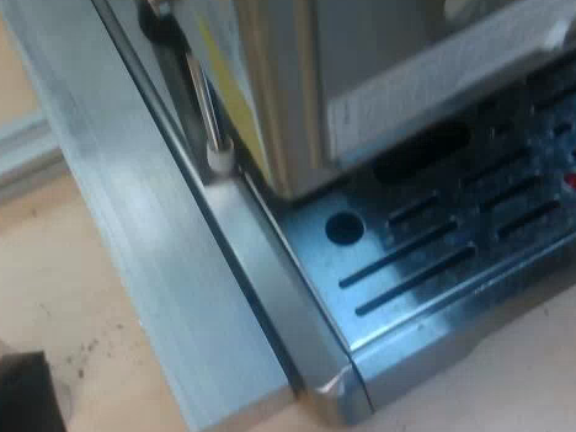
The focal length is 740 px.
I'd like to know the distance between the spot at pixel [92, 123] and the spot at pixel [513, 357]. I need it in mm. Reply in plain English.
A straight line from the spot at pixel [92, 123] to the spot at pixel [513, 357] would be 257 millimetres long.
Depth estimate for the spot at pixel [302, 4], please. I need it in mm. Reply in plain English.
Along the camera's viewing axis, the spot at pixel [302, 4] is 129 millimetres out.
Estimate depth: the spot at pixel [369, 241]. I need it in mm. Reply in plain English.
Seen from the camera, the spot at pixel [369, 241] lies at a depth of 361 millimetres.
